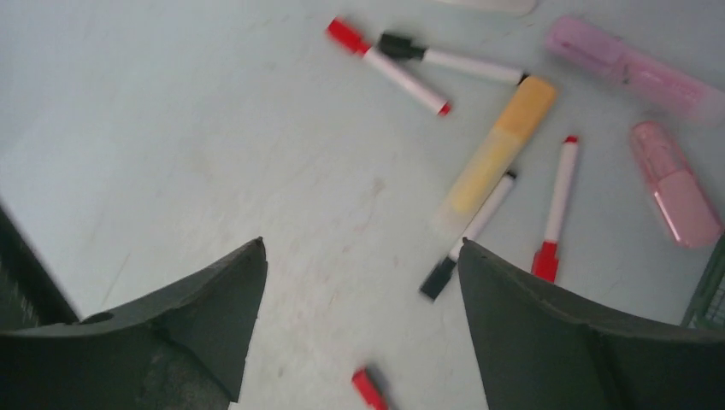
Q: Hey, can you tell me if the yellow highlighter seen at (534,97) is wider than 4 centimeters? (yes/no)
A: no
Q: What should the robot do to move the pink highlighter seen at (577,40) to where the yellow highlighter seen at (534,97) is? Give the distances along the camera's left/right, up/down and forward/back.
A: left: 2.8 centimeters / down: 3.7 centimeters / forward: 0.1 centimeters
